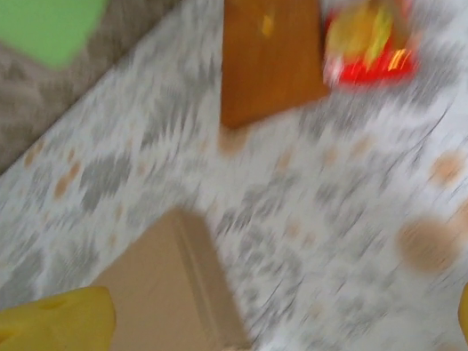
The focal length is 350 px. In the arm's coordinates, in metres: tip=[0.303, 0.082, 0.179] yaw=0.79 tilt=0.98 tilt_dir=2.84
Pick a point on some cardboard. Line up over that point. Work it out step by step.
Cardboard: at (273, 73)
Where the gripper would land: (433, 307)
Offset right in the picture ≈ -0.104 m
Offset up in the picture ≈ 0.212 m
Picture right, in the arm's axes = (cos(yaw), sin(yaw)) = (cos(0.79), sin(0.79)) = (0.704, 0.710)
Picture up, in the arm's axes = (-sin(yaw), cos(yaw)) = (-0.710, 0.704)
Move = offset right × picture right + offset up × picture up = -0.104 × (0.704, 0.710) + 0.212 × (-0.710, 0.704) = (-0.224, 0.075) m
New position = tip + move = (0.303, 0.082) + (-0.224, 0.075) = (0.079, 0.157) m
Length of the move = √((-0.224)² + 0.075²) = 0.236 m
Lined up before the move (within 0.02 m)? 0.236 ≥ 0.02, so no
